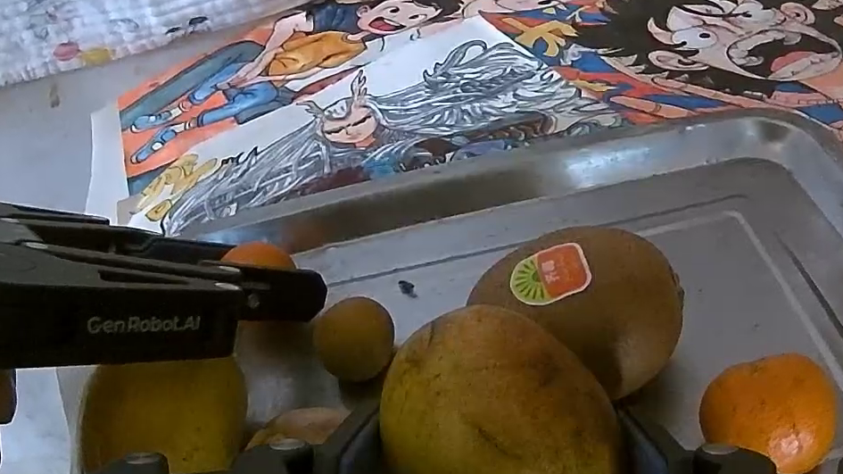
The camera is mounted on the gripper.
In screen terms, is the yellow-brown mango @ (508, 453) up or down from the sticker?
down

On screen, relative to the sticker, is the yellow mango @ (167, 418) up or down?
down

Would you say the small round brown fruit @ (354, 339) is farther from the viewer than the yellow-brown mango @ (508, 453), or closer to the viewer?
farther

